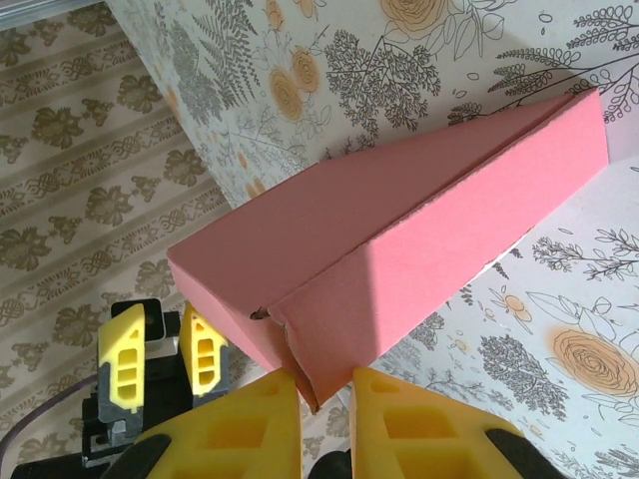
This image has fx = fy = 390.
* **how much farther the spot at pixel 65,366 is than the spot at pixel 495,128:** 455 millimeters
* **the spot at pixel 20,256 observed depth:** 578 millimeters
* **camera-to-spot at pixel 354,258 distance:** 92 millimeters
* **spatial distance the spot at pixel 239,178 to the spot at pixel 592,353:** 418 millimeters
* **the spot at pixel 188,385 vs the spot at pixel 239,178 farther:** The spot at pixel 239,178
* **the spot at pixel 592,353 depth estimate:** 186 millimeters
